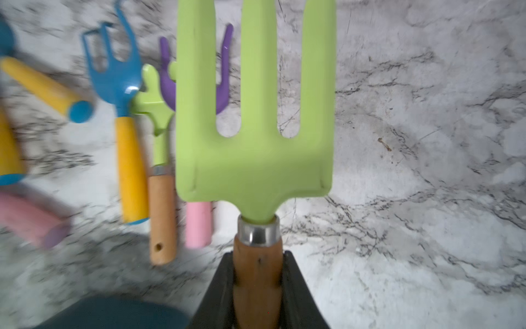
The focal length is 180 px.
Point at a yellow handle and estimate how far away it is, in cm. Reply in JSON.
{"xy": [132, 172], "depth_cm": 18.5}
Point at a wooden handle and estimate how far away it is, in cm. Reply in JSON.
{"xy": [258, 263], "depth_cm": 6.8}
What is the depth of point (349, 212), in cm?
20.2
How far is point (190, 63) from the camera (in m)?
0.072
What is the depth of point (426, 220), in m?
0.201
